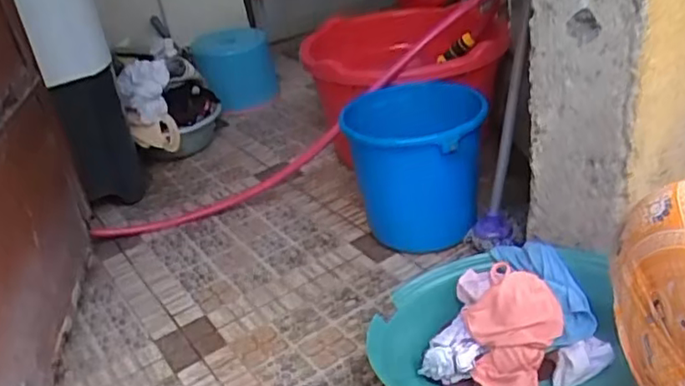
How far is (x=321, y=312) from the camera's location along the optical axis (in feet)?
3.491

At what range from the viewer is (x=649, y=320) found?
441 millimetres

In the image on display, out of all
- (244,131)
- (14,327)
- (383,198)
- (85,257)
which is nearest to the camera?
(14,327)

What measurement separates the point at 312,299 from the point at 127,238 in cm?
53.8

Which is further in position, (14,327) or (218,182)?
(218,182)

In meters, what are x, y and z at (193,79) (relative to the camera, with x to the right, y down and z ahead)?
(-0.435, -0.330, 1.838)

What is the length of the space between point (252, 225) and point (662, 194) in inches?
41.05

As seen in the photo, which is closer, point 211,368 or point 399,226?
point 211,368

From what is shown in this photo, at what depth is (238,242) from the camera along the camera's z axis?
134.1 centimetres

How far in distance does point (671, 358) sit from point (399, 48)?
139.1 cm

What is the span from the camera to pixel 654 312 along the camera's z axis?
43.6 cm

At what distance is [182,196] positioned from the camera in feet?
5.298

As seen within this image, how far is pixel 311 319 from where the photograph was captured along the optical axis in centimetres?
104.9

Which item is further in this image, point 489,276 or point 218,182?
point 218,182

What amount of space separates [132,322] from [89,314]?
0.346 ft

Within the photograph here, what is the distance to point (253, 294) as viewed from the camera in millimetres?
1127

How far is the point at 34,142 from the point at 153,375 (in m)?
0.482

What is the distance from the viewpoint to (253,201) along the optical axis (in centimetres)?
146.9

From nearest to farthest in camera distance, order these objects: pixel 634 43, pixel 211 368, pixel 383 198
pixel 634 43 < pixel 211 368 < pixel 383 198

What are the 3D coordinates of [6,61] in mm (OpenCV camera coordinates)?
(-574, -224, 1075)

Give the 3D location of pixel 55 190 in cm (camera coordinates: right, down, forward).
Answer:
(-53.1, -0.4, 116.6)

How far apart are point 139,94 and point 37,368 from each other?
0.992m

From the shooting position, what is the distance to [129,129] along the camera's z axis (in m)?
1.692
